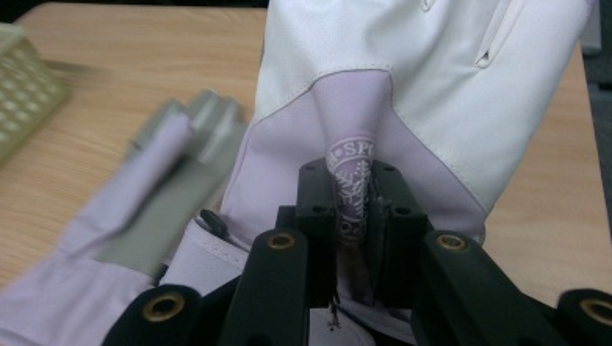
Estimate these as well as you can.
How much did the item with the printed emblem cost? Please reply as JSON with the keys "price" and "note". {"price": null, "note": "The price can't be told from the photo."}
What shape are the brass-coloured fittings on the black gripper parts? Round, like rings
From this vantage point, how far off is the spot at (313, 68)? 4 inches
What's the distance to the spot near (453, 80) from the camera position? 4 inches
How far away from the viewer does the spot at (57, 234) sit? 12 inches
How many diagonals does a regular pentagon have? Five diagonals
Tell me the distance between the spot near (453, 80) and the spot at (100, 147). 14 inches
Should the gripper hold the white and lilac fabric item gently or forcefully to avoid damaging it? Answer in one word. Gently
